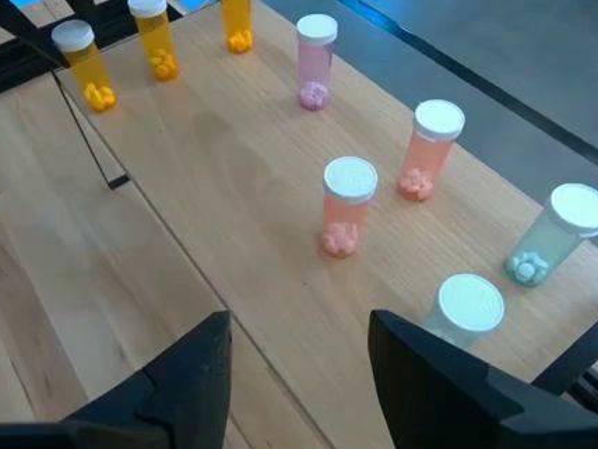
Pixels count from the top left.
The estimated length of the pink bottle near <438, 115> is 2.5 in.
The estimated width of the pink bottle near <438, 115> is 0.9 in.
The pink-purple bottle near <316, 25> appears at a camera distance of 11.4 in.
